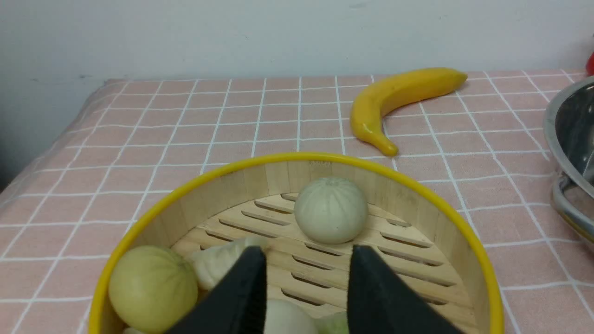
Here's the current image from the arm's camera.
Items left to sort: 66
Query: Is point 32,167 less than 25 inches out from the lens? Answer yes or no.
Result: Yes
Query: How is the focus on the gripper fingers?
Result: Dark and blurry
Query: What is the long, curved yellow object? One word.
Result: Banana
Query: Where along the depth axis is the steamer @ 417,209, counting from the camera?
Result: ~12.8 inches
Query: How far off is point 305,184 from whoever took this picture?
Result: ~14.6 inches
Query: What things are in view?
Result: A banana, a round slatted basket holding pale rounded items, part of a metal bowl, a tiled surface and dark gripper fingers.
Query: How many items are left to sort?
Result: 66 items
